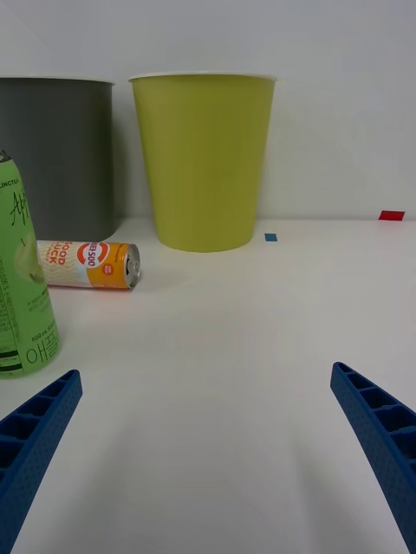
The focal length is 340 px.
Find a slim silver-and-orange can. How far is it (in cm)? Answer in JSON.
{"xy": [88, 265], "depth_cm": 37.4}
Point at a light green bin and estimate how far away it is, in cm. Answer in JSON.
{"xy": [204, 161], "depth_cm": 44.0}
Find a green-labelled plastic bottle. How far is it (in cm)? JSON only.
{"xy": [22, 286], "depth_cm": 24.4}
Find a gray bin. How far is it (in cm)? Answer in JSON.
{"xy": [57, 161], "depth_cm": 45.7}
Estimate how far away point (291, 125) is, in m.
0.58
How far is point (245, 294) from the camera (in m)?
0.39
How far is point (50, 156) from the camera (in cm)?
45.0
